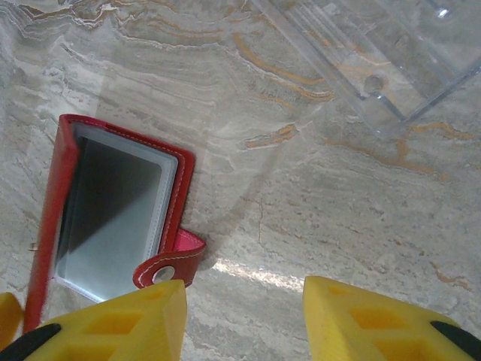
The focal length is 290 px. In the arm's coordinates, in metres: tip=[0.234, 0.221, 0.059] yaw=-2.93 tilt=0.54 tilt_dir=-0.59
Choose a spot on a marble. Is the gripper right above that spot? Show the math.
Marble: pixel (299, 195)
Where the gripper would land: (282, 251)
Offset right in the image ≈ 0.008 m
Offset up in the image ≈ 0.026 m
Image right, in the arm's axes = (cos(yaw), sin(yaw)) = (cos(-2.93), sin(-2.93)) = (-0.978, -0.210)
Image up, in the arm's axes = (-sin(yaw), cos(yaw)) = (0.210, -0.978)
Move = offset right × image right + offset up × image up = 0.008 × (-0.978, -0.210) + 0.026 × (0.210, -0.978) = (-0.002, -0.027) m
Goal = tip + move = (0.234, 0.221) + (-0.002, -0.027) = (0.232, 0.194) m
Length of the move = √((-0.002)² + (-0.027)²) = 0.027 m
Lined up (within 0.02 m)? 0.027 ≥ 0.02, so no
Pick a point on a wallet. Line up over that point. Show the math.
Wallet: pixel (110, 236)
Where the gripper would land: (282, 251)
Offset right in the image ≈ -0.098 m
Offset up in the image ≈ 0.002 m
Image right, in the arm's axes = (cos(yaw), sin(yaw)) = (cos(-2.93), sin(-2.93)) = (-0.978, -0.210)
Image up, in the arm's axes = (-sin(yaw), cos(yaw)) = (0.210, -0.978)
Move = offset right × image right + offset up × image up = -0.098 × (-0.978, -0.210) + 0.002 × (0.210, -0.978) = (0.096, 0.019) m
Goal = tip + move = (0.234, 0.221) + (0.096, 0.019) = (0.330, 0.240) m
Length of the move = √(0.096² + 0.019²) = 0.098 m
Lined up before the move (within 0.02 m)? 0.098 ≥ 0.02, so no
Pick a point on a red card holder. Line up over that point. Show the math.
Red card holder: pixel (176, 257)
Where the gripper would land: (282, 251)
Offset right in the image ≈ -0.042 m
Offset up in the image ≈ 0.001 m
Image right, in the arm's axes = (cos(yaw), sin(yaw)) = (cos(-2.93), sin(-2.93)) = (-0.978, -0.210)
Image up, in the arm's axes = (-sin(yaw), cos(yaw)) = (0.210, -0.978)
Move = offset right × image right + offset up × image up = -0.042 × (-0.978, -0.210) + 0.001 × (0.210, -0.978) = (0.041, 0.008) m
Goal = tip + move = (0.234, 0.221) + (0.041, 0.008) = (0.275, 0.229) m
Length of the move = √(0.041² + 0.008²) = 0.042 m
Lined up before the move (within 0.02 m)? 0.042 ≥ 0.02, so no
